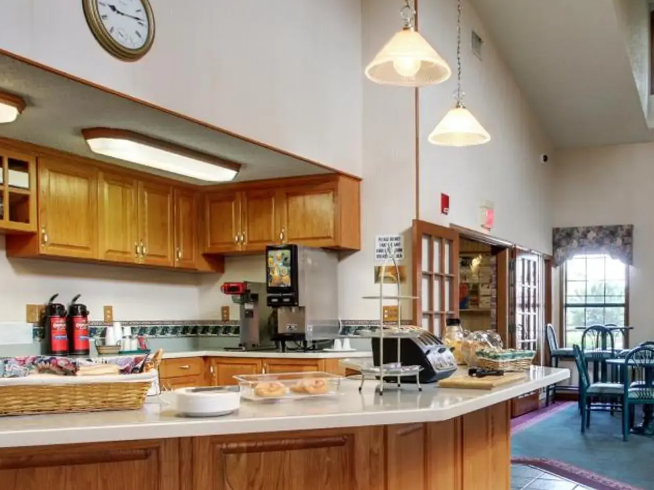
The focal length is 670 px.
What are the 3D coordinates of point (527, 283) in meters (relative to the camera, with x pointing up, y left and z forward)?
(-0.47, -2.47, 7.80)

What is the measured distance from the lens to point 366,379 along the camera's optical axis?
8.40 feet

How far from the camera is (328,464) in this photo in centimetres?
207

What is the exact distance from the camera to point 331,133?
5.28 metres

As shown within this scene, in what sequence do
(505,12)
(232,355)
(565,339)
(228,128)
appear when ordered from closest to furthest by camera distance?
(228,128), (232,355), (505,12), (565,339)

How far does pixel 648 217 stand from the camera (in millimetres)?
7855

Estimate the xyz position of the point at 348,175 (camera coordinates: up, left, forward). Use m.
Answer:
(0.54, -0.22, 5.46)

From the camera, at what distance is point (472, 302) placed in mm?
7939

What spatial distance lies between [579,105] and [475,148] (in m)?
2.17

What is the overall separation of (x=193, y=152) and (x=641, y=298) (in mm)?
5797

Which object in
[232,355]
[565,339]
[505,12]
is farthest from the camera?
[565,339]

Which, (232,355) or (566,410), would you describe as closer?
(232,355)

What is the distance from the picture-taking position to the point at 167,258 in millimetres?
5658

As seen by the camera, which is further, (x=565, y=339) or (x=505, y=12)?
(x=565, y=339)

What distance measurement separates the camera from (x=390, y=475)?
2.10 metres

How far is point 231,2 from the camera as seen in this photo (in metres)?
4.48

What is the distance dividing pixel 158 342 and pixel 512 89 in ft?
14.8

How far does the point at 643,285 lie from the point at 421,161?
412 centimetres

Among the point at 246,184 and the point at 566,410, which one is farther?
the point at 566,410

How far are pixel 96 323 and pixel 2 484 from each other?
351 centimetres

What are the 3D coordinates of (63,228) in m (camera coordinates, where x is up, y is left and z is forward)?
(0.07, 1.67, 4.93)

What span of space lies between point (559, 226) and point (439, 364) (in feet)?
21.7

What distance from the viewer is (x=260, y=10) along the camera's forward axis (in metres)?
4.69
